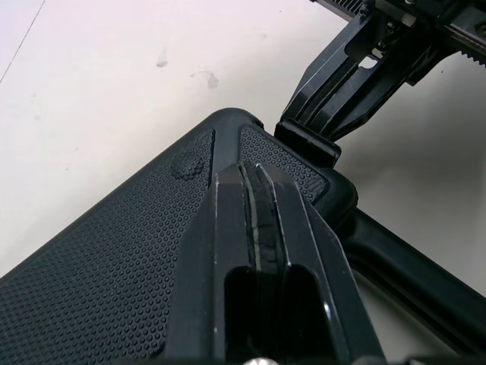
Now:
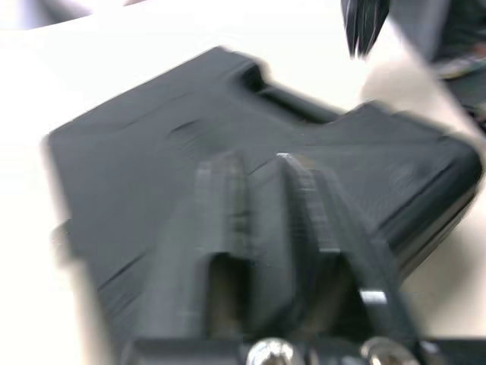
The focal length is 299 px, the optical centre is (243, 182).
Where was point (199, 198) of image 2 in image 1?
moved
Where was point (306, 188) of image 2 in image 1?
moved
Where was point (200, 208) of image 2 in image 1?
moved
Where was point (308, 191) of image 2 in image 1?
moved
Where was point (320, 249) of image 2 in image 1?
on the gripper
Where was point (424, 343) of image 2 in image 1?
on the gripper
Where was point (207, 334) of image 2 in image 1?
on the gripper
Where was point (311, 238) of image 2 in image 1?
on the gripper
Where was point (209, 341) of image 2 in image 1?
on the gripper
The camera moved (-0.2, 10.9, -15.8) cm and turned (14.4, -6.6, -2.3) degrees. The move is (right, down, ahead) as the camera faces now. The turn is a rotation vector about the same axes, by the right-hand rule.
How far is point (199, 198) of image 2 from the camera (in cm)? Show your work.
In image 1: it moved, so can't triangulate
Depth ≈ 7.0 cm
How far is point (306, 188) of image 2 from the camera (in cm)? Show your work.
In image 1: it moved, so can't triangulate
Depth ≈ 7.1 cm
